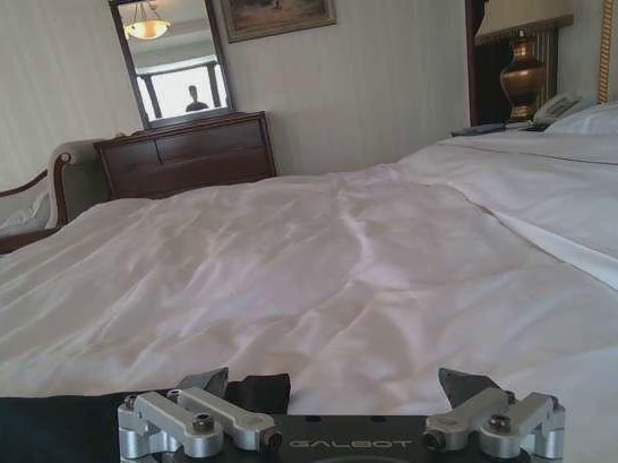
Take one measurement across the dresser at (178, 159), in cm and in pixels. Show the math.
True size ≈ 113.0 cm
Endpoints: (106, 174), (269, 142)
Size in the image = √((269 − 106)² + (174 − 142)²) = 166 px
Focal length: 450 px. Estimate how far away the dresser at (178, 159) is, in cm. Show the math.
Depth = focal length × true size ÷ size in the image = 450 × 113.0 ÷ 166 = 306.3 cm
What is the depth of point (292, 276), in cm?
64.5
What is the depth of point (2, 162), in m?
3.374
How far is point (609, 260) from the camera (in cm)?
46.4
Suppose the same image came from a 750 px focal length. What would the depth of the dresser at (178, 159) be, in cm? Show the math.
Depth = focal length × true size ÷ size in the image = 750 × 113.0 ÷ 166 = 510.5 cm
